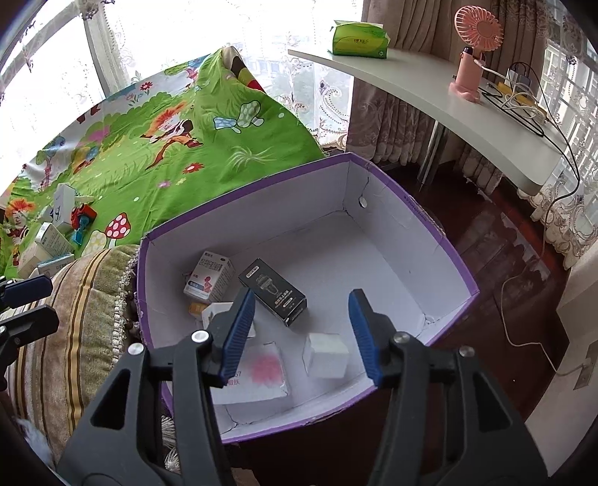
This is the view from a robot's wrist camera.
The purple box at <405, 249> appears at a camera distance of 10.9 inches.
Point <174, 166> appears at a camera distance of 12.7 inches.
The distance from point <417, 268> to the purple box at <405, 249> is 1.2 inches.
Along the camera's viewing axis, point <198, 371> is 2.3 inches out.
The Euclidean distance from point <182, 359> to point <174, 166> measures 13.6 inches.
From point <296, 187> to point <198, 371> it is 10.4 inches.
